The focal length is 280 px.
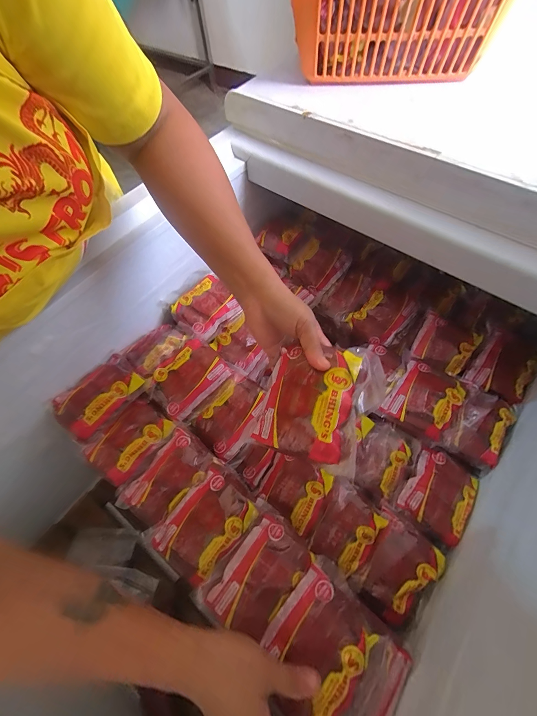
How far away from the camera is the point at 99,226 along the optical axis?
10.79 inches

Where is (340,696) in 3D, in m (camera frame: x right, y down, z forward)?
(0.073, 0.346, 0.288)

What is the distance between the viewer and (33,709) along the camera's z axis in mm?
402

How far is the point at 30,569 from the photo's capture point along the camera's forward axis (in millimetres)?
255

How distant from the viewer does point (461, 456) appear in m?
0.458

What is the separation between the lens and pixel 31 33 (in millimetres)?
173

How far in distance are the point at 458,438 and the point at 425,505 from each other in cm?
11.9

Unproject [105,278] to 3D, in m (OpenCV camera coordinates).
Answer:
(-0.249, -0.122, 0.431)

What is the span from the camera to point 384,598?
38.9cm

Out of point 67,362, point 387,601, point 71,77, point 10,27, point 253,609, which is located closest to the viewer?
point 10,27

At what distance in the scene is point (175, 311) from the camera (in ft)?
1.795

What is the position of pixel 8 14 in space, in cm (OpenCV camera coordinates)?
(-14.8, -19.6, 16.1)

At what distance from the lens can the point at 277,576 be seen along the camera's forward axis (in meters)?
0.351

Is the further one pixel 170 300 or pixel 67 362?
pixel 170 300

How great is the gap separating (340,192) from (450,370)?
367 millimetres

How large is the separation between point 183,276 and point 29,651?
1.669 ft

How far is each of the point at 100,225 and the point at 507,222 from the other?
477mm

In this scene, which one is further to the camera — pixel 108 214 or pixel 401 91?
pixel 401 91

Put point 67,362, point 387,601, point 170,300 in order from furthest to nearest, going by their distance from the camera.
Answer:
point 170,300 → point 67,362 → point 387,601

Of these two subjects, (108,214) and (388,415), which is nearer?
(108,214)

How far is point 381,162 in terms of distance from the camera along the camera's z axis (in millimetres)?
401

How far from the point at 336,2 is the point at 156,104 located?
0.317m

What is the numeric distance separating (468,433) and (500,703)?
0.293m
